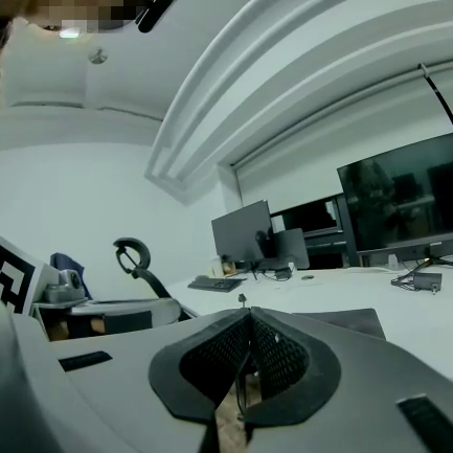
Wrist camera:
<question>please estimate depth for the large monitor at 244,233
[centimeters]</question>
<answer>103.3</answer>
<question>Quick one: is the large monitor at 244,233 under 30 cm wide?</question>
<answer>no</answer>
